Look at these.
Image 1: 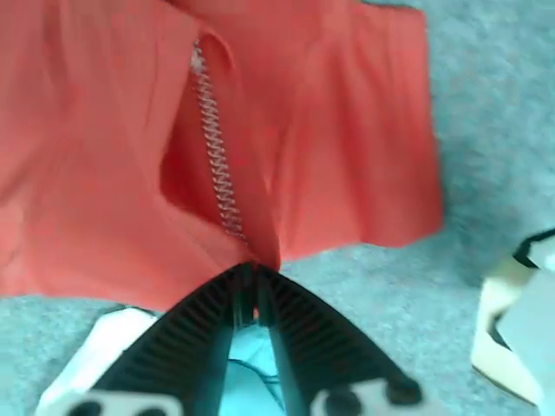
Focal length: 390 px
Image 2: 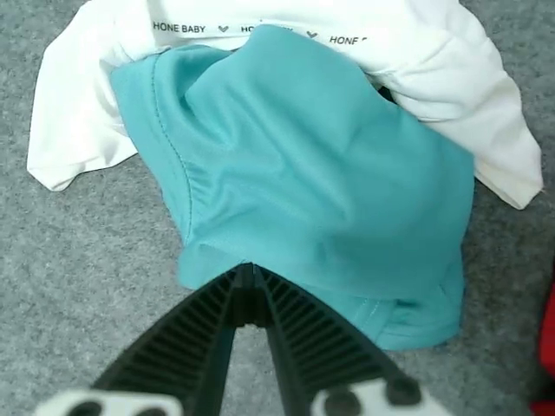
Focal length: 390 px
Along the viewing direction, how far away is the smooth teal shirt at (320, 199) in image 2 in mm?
172
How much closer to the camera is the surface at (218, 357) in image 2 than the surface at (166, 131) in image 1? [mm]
87
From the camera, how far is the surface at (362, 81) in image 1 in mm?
172
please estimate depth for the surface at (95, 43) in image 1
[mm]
174
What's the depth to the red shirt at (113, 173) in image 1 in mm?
190
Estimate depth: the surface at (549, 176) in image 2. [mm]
227
